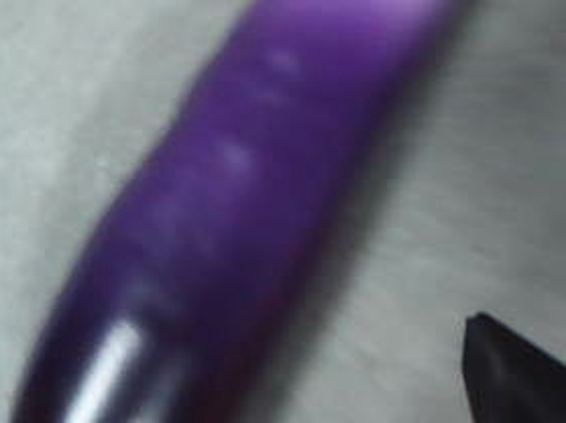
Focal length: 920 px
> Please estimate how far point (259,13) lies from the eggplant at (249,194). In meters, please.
The distance is about 0.04m.
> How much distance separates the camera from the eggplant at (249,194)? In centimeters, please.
Roughly 19cm from the viewpoint.
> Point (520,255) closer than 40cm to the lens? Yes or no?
yes
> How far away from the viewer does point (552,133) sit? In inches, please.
8in, roughly.
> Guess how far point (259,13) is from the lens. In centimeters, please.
About 19cm.
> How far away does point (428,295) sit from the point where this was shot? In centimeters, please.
That's 22cm.
